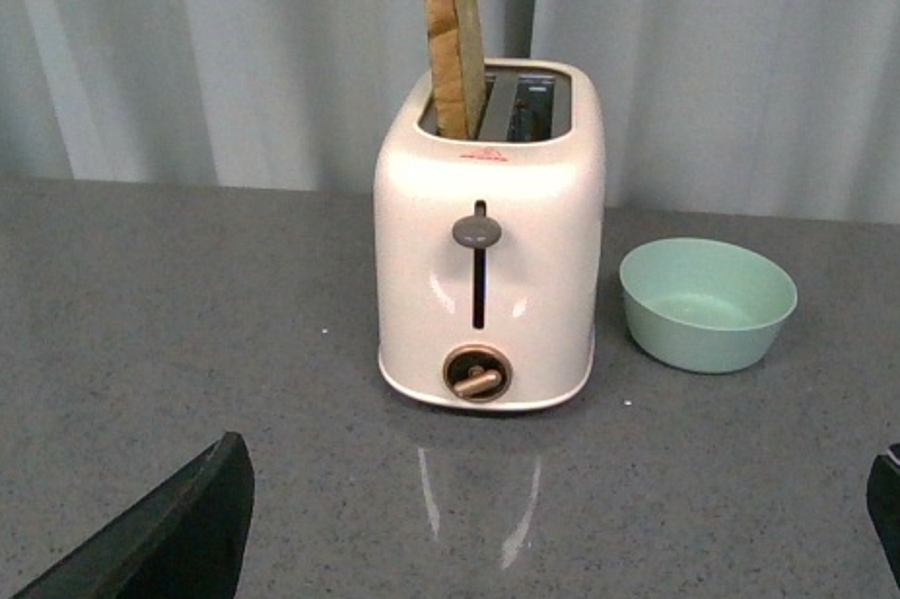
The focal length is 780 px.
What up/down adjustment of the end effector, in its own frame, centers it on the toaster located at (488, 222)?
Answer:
down: 85 mm
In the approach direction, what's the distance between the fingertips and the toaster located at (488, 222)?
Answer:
267 mm
